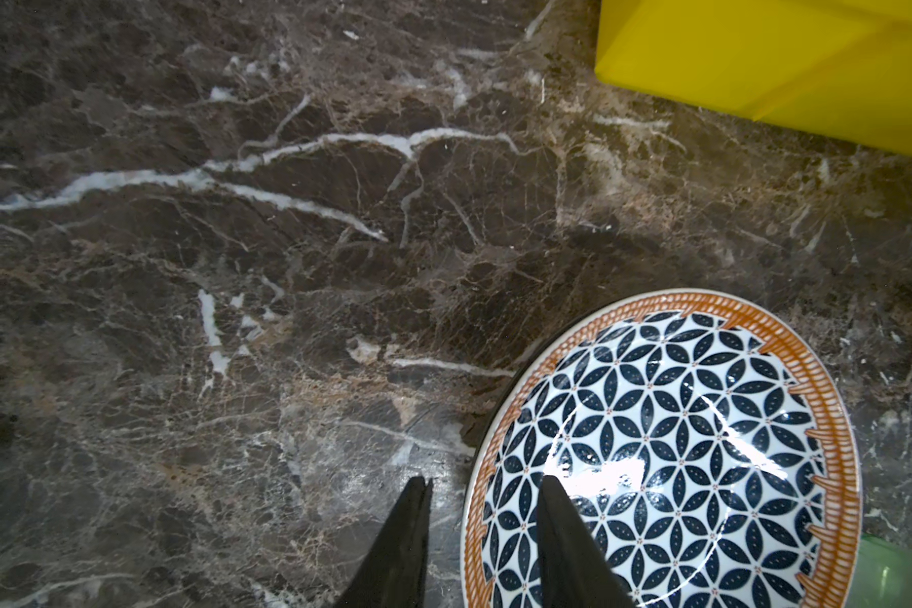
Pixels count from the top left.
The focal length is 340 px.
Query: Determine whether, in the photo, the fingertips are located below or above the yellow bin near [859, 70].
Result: In the photo, the fingertips are below the yellow bin near [859, 70].
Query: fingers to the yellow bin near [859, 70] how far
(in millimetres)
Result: Estimated at 237 millimetres.
